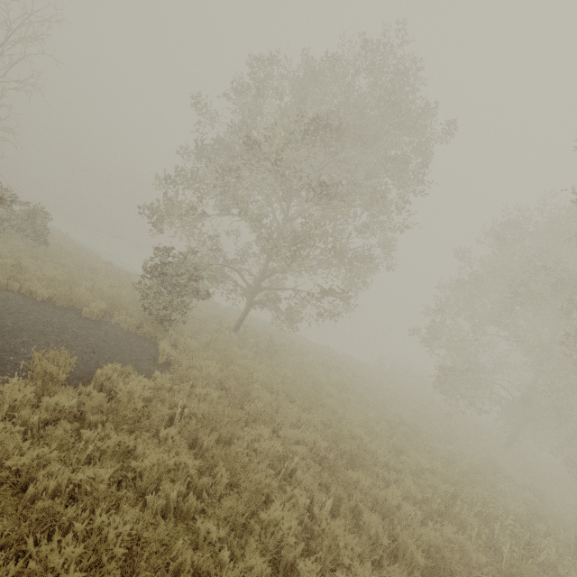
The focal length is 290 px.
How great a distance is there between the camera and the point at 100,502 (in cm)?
342

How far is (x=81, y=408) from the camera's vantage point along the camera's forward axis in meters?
4.82

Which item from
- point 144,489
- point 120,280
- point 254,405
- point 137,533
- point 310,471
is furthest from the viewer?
point 120,280

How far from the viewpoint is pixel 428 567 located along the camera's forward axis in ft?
16.0

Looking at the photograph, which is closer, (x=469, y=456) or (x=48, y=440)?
(x=48, y=440)

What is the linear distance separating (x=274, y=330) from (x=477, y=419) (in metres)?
17.8

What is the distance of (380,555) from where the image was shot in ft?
15.7

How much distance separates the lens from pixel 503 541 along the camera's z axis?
19.8ft

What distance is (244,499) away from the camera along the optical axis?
440cm

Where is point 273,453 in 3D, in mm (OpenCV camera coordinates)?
(-291, 3241, 5652)

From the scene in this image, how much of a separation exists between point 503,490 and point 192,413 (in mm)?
10607

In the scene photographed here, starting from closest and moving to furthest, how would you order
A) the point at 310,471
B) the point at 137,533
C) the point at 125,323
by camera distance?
the point at 137,533
the point at 310,471
the point at 125,323

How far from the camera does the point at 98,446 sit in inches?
159

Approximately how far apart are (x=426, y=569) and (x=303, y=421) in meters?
3.73

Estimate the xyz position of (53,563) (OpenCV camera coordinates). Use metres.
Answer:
(-1.93, 2.26, 2.37)

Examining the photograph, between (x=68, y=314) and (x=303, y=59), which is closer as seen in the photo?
(x=68, y=314)

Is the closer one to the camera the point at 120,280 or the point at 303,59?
the point at 303,59

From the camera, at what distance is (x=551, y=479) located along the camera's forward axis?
14.6 metres

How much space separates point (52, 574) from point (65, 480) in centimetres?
117

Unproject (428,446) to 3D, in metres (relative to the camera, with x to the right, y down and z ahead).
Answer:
(5.40, 6.09, 11.11)

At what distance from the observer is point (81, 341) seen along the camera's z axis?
780cm

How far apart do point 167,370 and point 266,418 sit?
3.37 meters
